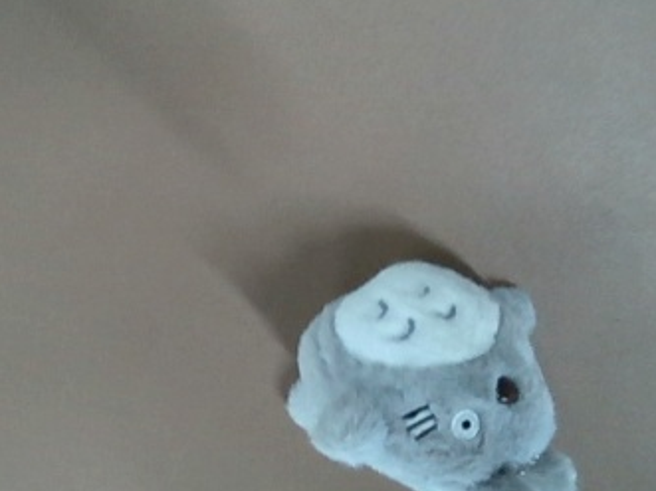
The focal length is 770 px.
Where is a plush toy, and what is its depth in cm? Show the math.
Position in the image: (421, 389)
Edges: (315, 319), (551, 436)
Span in pixels = √((551 − 315)² + (436 − 319)²) = 263 px
Real span ≈ 9.2 cm
Depth = focal length × real span / span in pixels = 770 × 9.2 / 263 = 26.9 cm
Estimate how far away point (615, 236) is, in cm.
30.1
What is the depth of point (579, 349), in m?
0.321
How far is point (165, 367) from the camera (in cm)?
34.3
